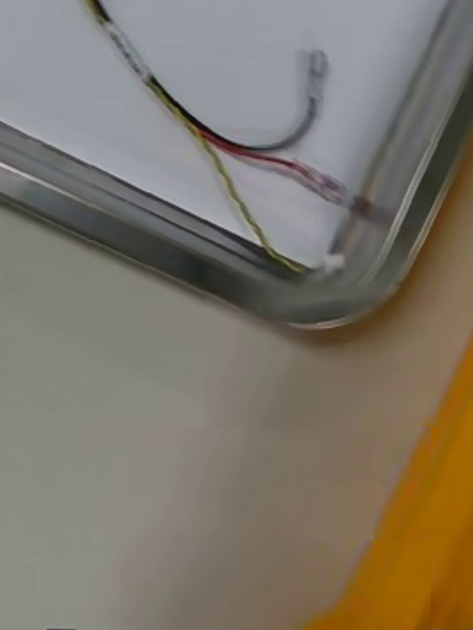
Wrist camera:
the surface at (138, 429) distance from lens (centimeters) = 27.3
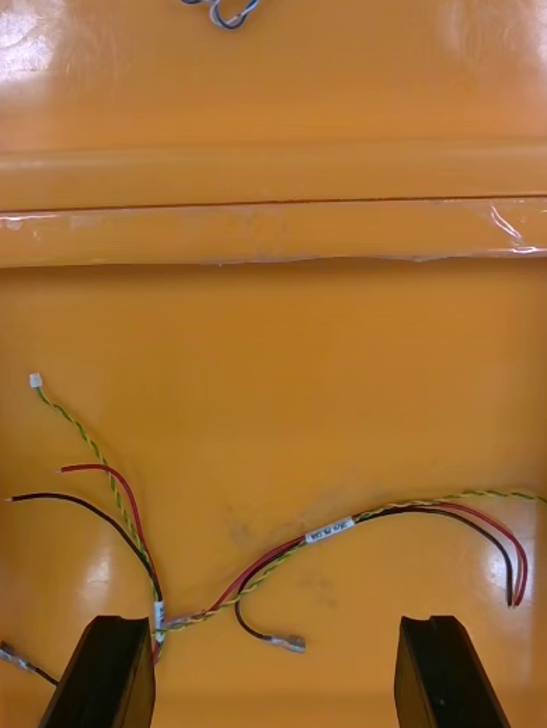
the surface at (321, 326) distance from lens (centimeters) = 22.9
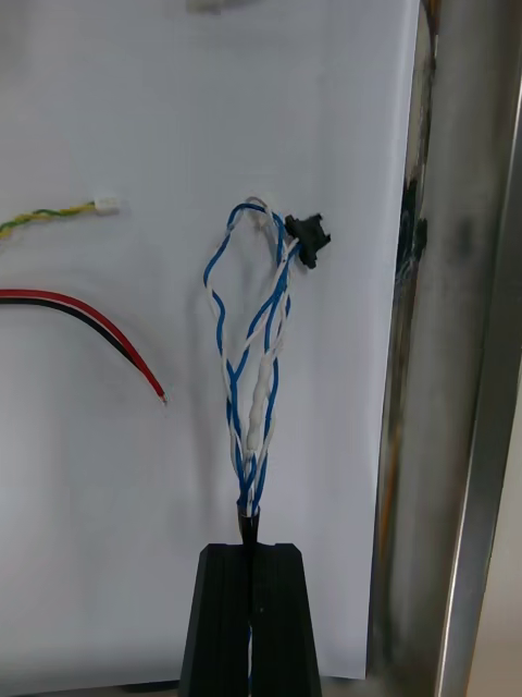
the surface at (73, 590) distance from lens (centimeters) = 14.3
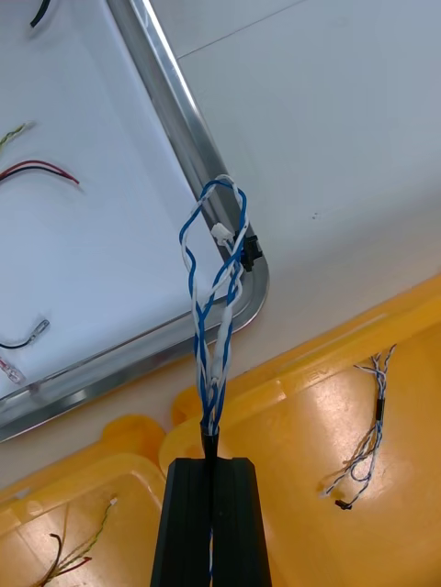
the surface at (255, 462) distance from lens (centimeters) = 30.5
